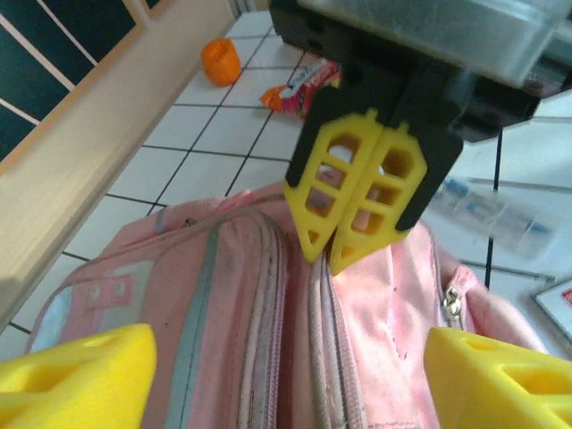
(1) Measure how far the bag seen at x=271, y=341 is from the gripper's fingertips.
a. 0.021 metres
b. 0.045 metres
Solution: b.
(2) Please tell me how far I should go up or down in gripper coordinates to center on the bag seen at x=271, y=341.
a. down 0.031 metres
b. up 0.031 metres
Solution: a.
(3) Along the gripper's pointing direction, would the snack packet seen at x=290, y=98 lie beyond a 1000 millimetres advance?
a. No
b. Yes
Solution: a.
